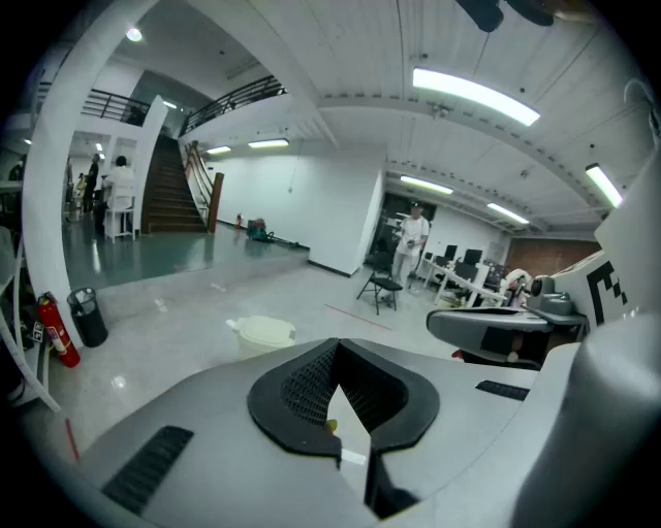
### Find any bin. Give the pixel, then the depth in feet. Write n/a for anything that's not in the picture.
<263, 332>, 2.2 feet

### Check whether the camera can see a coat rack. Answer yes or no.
No.

